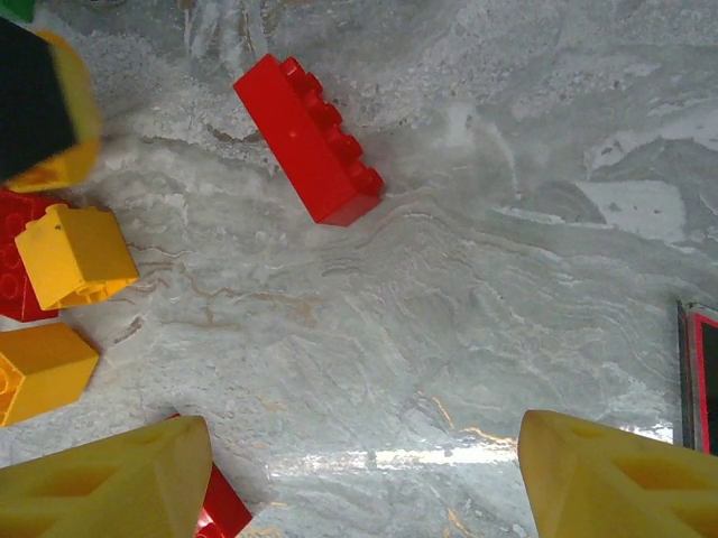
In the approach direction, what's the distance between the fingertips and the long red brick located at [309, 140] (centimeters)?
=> 9.1 centimeters
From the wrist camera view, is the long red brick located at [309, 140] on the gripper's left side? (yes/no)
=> yes
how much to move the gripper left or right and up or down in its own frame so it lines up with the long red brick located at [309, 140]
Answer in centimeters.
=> left 1.9 centimeters / up 4.7 centimeters
